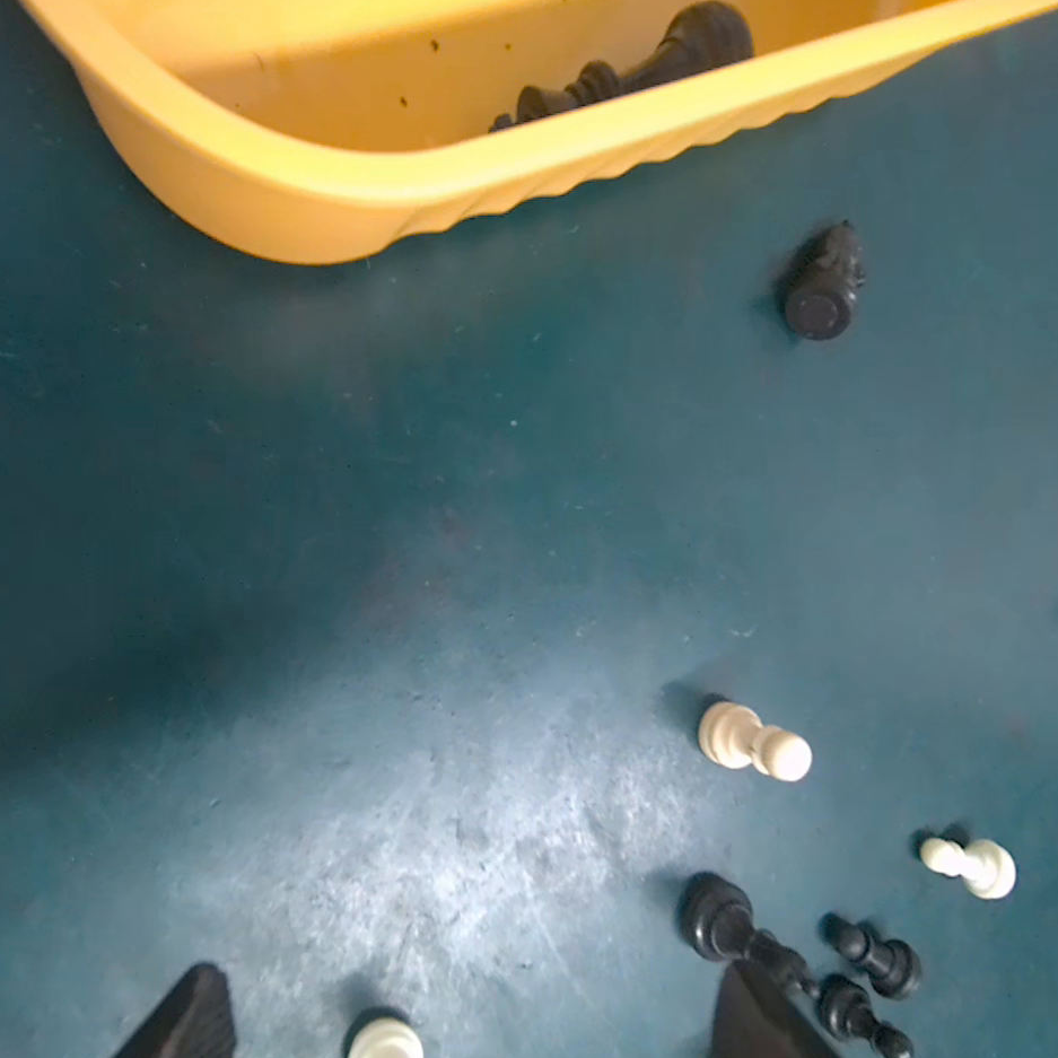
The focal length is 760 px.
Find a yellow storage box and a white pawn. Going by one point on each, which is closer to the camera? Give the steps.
Yellow storage box: pixel (302, 77), depth ≈ 15.8 cm
White pawn: pixel (739, 740), depth ≈ 19.1 cm
Depths: 15.8 < 19.1
Answer: yellow storage box
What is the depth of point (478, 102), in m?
0.17
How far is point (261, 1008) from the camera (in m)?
0.16
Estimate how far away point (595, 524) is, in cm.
18.7
